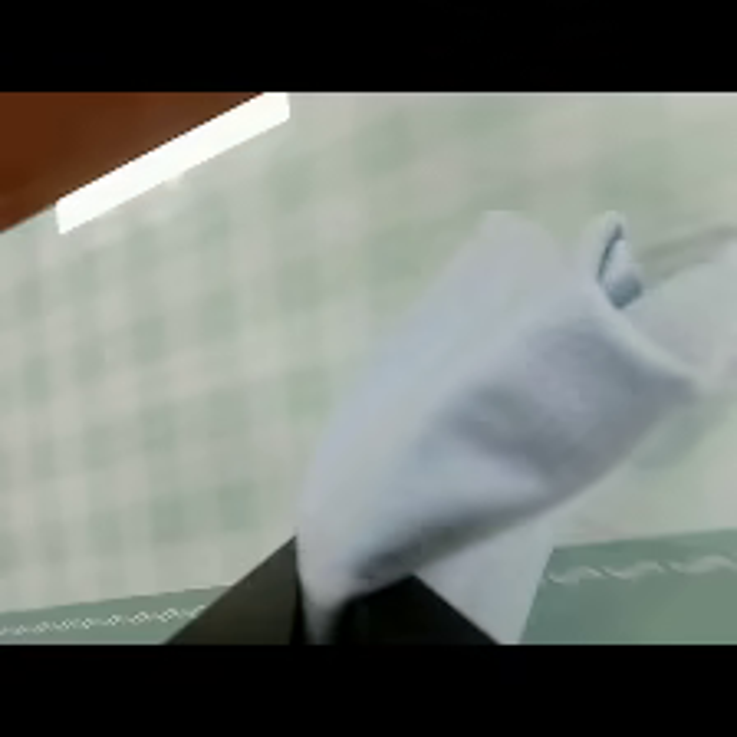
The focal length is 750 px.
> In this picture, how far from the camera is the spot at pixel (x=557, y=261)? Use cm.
Close to 45.7 cm.
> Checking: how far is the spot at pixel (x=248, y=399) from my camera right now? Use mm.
599 mm from the camera.
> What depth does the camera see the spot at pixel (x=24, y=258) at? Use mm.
The camera is 747 mm from the spot at pixel (x=24, y=258).
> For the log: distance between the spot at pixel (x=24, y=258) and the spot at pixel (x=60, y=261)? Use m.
~0.054 m
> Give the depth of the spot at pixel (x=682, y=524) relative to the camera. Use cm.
43.0 cm.
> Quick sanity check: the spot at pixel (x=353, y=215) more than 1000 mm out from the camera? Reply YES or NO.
NO
